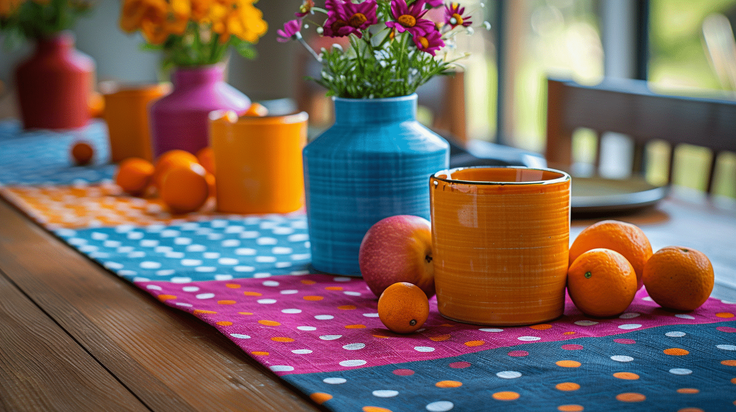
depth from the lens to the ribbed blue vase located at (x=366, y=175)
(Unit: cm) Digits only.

104.6

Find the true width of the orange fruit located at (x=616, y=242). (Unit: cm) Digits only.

6.1

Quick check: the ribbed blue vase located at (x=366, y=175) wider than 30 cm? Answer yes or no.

no

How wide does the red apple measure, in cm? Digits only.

6.7

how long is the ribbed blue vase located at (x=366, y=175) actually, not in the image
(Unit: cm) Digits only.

18.2

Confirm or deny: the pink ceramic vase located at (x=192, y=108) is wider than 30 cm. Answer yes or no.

no

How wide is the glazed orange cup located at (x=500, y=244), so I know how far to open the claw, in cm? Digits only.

10.4

